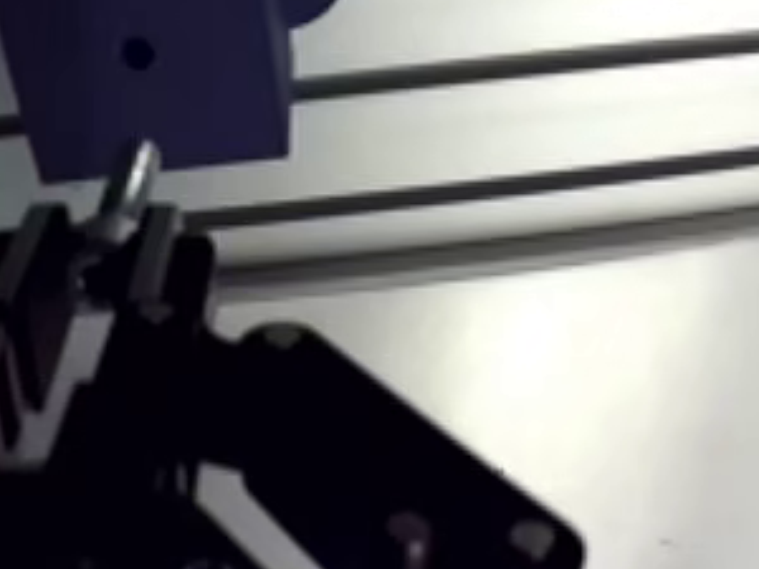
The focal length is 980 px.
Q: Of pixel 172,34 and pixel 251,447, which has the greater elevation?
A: pixel 251,447
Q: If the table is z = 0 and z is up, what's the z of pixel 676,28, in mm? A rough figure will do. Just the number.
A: 0
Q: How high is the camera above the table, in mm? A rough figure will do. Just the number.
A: 312
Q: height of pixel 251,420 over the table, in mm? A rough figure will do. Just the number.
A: 220
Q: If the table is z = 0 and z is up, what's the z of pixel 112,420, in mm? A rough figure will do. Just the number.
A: 234
